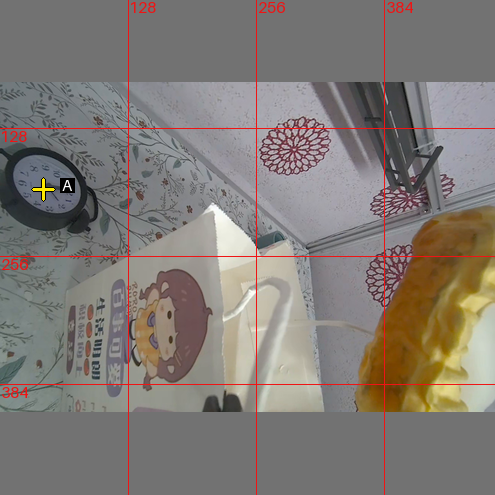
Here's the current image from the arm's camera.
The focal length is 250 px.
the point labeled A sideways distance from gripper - Left 218 mm
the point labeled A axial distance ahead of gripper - 258 mm
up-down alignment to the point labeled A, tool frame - Up 28 mm
